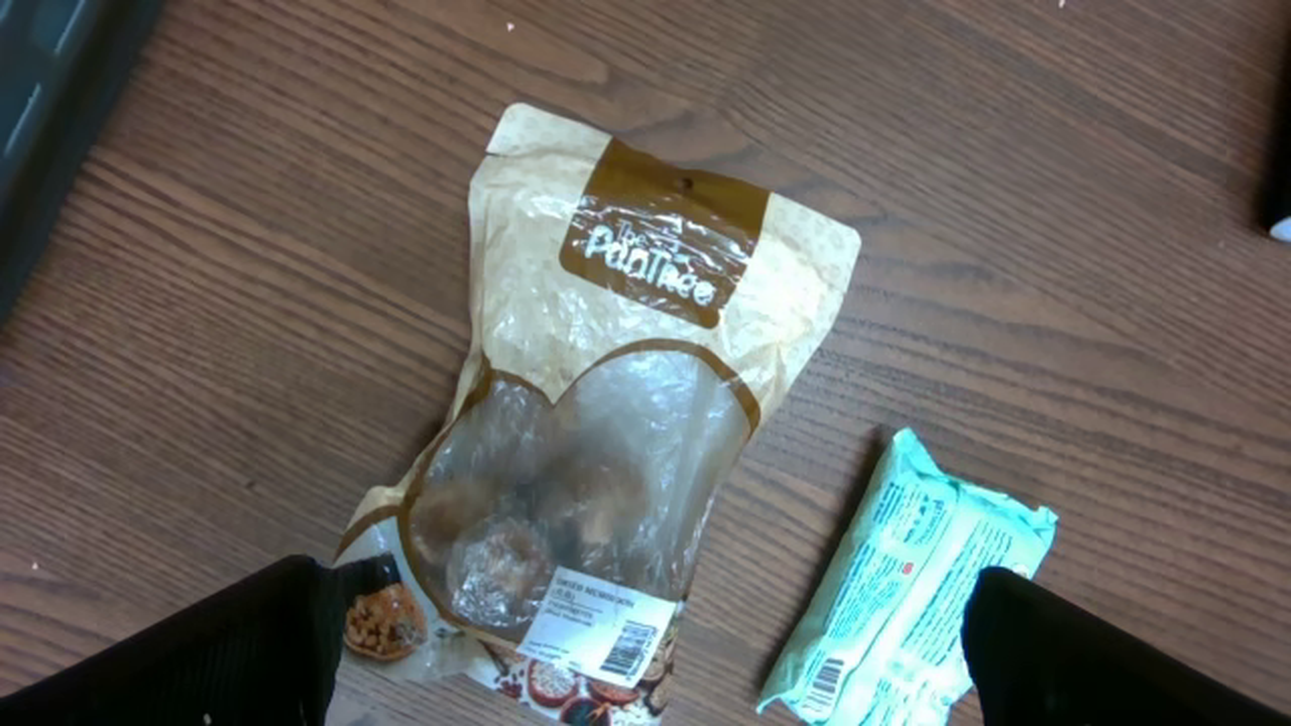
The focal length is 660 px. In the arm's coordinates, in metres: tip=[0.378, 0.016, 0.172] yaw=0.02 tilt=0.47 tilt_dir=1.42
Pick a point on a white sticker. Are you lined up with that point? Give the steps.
White sticker: at (598, 626)
Where the gripper would land: (610, 459)
Gap right in the picture ≈ -0.004 m
Gap up in the picture ≈ -0.059 m
Picture right, in the arm's axes = (cos(yaw), sin(yaw)) = (cos(0.02), sin(0.02)) = (1.000, 0.020)
Picture up, in the arm's axes = (-sin(yaw), cos(yaw)) = (-0.020, 1.000)
Move = gap right × picture right + gap up × picture up = -0.004 × (1.000, 0.020) + (-0.059) × (-0.020, 1.000) = (-0.003, -0.059) m
Target = tip + move = (0.378, 0.016) + (-0.003, -0.059) = (0.375, -0.043) m
Distance to move = √((-0.003)² + (-0.059)²) = 0.059 m
Lined up (within 0.02 m)? 0.059 ≥ 0.02, so no
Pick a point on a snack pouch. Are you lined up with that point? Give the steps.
Snack pouch: at (660, 275)
Where the gripper would land: (610, 459)
Gap right in the picture ≈ 0.018 m
Gap up in the picture ≈ 0.070 m
Picture right, in the arm's axes = (cos(yaw), sin(yaw)) = (cos(0.02), sin(0.02)) = (1.000, 0.020)
Picture up, in the arm's axes = (-sin(yaw), cos(yaw)) = (-0.020, 1.000)
Move = gap right × picture right + gap up × picture up = 0.018 × (1.000, 0.020) + 0.070 × (-0.020, 1.000) = (0.017, 0.070) m
Target = tip + move = (0.378, 0.016) + (0.017, 0.070) = (0.395, 0.086) m
Distance to move = √(0.017² + 0.070²) = 0.072 m
Lined up (within 0.02 m)? 0.072 ≥ 0.02, so no
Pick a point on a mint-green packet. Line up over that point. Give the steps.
Mint-green packet: at (872, 668)
Where the gripper would land: (610, 459)
Gap right in the picture ≈ 0.106 m
Gap up in the picture ≈ -0.085 m
Picture right, in the arm's axes = (cos(yaw), sin(yaw)) = (cos(0.02), sin(0.02)) = (1.000, 0.020)
Picture up, in the arm's axes = (-sin(yaw), cos(yaw)) = (-0.020, 1.000)
Move = gap right × picture right + gap up × picture up = 0.106 × (1.000, 0.020) + (-0.085) × (-0.020, 1.000) = (0.108, -0.083) m
Target = tip + move = (0.378, 0.016) + (0.108, -0.083) = (0.486, -0.067) m
Distance to move = √(0.108² + (-0.083)²) = 0.136 m
Lined up already (within 0.02 m)? 0.136 ≥ 0.02, so no
